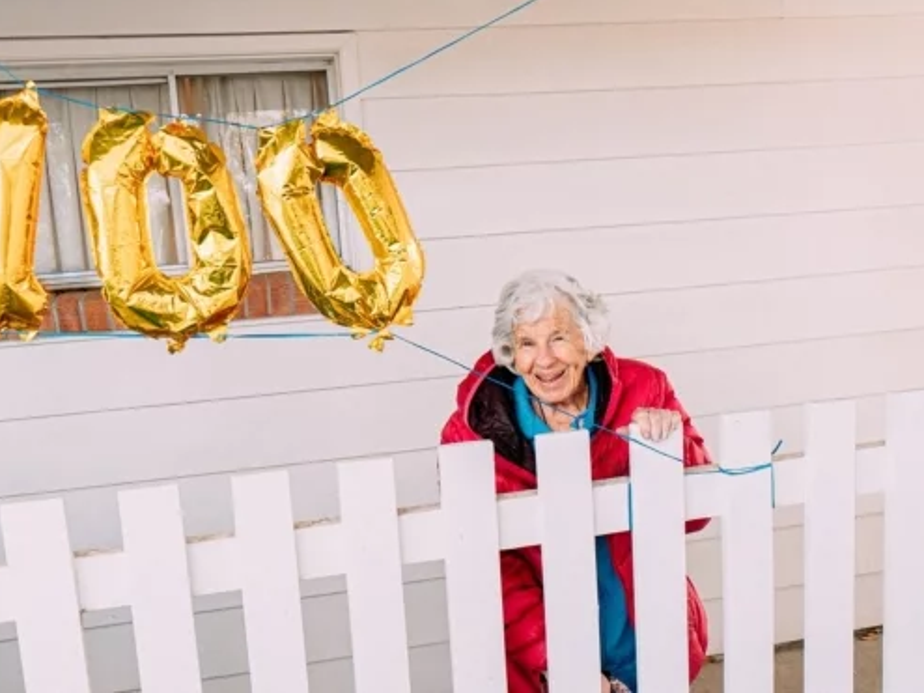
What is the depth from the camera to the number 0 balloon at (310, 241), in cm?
106.2
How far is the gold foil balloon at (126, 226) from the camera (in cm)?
102.6
